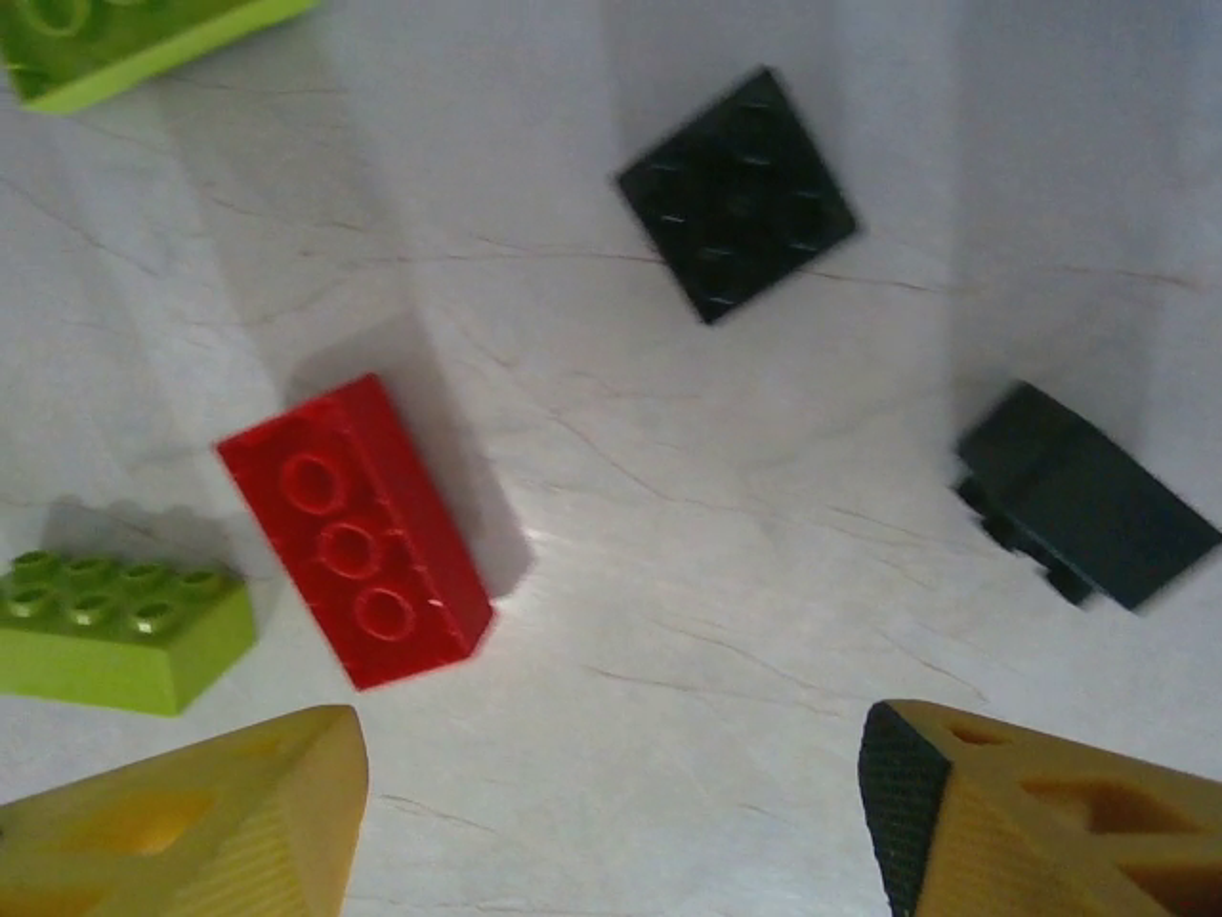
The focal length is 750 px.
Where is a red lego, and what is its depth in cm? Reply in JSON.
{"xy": [340, 495], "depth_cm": 15.4}
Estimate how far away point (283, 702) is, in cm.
20.5
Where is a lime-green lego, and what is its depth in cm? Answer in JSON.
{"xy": [104, 631], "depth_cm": 17.1}
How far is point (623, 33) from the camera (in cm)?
13.8
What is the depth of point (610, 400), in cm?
16.2
